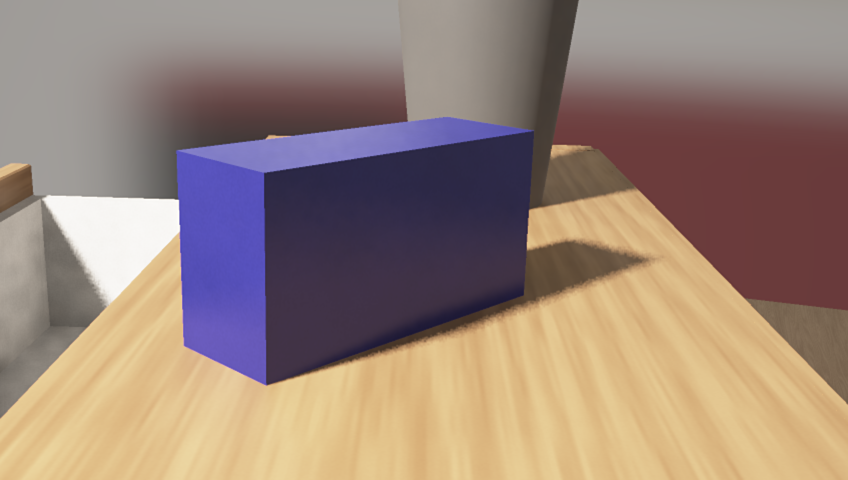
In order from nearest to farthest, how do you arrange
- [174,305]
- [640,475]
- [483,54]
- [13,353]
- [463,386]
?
[640,475]
[463,386]
[174,305]
[483,54]
[13,353]

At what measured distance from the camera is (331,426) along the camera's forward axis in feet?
0.70

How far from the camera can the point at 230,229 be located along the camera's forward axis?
232 millimetres

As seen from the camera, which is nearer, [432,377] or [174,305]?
[432,377]

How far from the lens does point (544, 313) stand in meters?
0.29

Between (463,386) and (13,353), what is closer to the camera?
(463,386)

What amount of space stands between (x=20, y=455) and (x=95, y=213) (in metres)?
0.38

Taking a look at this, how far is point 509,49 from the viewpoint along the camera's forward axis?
38.4 cm

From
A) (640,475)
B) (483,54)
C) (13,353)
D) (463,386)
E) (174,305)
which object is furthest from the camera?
(13,353)

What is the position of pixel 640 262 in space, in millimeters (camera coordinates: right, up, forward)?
(77, -8, 346)

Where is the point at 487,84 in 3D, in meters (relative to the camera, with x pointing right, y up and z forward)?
(0.025, 0.062, 0.389)

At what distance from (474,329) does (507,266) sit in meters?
0.03

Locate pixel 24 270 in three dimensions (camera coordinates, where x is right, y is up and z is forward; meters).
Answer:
(-0.220, -0.017, 0.536)

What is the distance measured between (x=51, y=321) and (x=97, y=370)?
364mm

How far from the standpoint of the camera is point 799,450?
0.21 metres

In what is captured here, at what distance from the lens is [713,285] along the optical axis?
32.2 cm

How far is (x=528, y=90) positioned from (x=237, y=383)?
0.673 ft

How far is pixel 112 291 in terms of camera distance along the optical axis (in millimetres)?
570

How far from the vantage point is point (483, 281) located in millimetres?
289

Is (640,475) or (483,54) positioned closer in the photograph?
(640,475)

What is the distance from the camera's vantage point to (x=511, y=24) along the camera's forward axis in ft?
1.25

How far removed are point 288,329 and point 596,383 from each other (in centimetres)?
7.7

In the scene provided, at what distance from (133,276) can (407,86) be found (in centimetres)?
24.0
